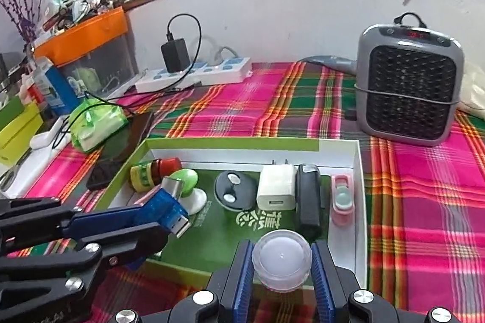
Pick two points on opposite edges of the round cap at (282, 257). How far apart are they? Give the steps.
Actual size ≈ 2.9 cm
Opposite edges: (282, 229), (282, 293)
Size in pixels = 293 - 229 = 64 px
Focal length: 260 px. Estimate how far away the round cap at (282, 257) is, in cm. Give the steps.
Distance = focal length × actual size / size in pixels = 260 × 2.9 / 64 = 11.8 cm
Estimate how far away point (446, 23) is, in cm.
35.5
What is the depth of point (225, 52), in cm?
49.7
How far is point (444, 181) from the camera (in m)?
0.23
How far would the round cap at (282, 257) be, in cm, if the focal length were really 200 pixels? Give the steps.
Distance = focal length × actual size / size in pixels = 200 × 2.9 / 64 = 9.1 cm
